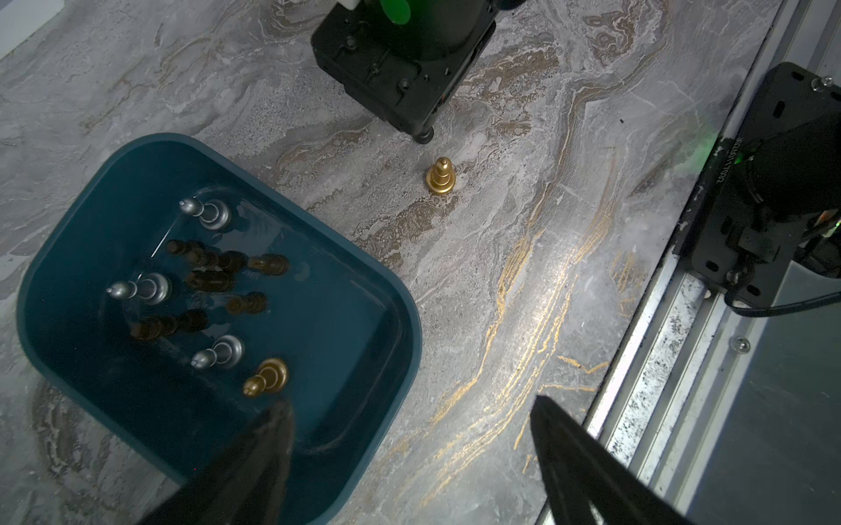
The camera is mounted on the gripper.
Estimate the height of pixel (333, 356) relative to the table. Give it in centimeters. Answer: 0.0
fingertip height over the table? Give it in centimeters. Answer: 14.5
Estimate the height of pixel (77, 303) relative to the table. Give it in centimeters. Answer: 4.0
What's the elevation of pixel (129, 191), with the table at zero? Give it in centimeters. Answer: 4.5
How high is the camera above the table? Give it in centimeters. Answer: 24.6
